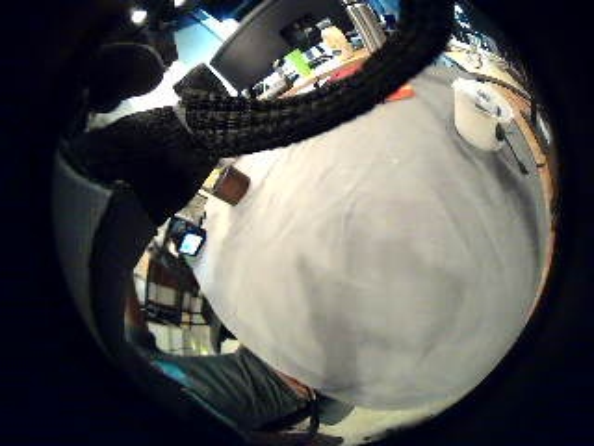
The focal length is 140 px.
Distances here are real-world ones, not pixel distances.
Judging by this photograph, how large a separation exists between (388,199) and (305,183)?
0.160 meters

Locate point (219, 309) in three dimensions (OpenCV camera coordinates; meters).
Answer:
(-0.191, 0.254, 0.262)

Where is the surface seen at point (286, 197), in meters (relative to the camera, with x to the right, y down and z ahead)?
(-0.028, -0.011, 0.300)

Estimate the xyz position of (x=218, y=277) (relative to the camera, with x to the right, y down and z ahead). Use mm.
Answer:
(-216, 198, 320)

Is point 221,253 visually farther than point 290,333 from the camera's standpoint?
Yes

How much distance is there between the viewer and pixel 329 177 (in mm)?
257

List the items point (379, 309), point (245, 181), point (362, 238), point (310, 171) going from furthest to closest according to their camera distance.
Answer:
1. point (245, 181)
2. point (310, 171)
3. point (362, 238)
4. point (379, 309)

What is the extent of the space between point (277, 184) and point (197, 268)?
43.3cm

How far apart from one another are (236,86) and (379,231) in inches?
40.60

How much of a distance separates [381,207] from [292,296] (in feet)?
0.606

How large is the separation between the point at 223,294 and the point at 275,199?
0.858 feet

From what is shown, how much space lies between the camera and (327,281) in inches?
7.03

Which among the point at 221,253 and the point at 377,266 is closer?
the point at 377,266

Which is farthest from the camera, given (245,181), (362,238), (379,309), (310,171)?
(245,181)

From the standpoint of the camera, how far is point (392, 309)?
12.1 centimetres

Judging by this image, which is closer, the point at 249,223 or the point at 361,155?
the point at 361,155

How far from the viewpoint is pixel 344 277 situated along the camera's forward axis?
169 millimetres

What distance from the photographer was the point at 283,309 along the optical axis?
19.0cm

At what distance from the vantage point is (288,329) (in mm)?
169

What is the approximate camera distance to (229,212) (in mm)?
440

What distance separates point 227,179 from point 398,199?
416mm

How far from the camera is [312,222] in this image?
0.236 meters

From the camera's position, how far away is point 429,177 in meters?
0.157
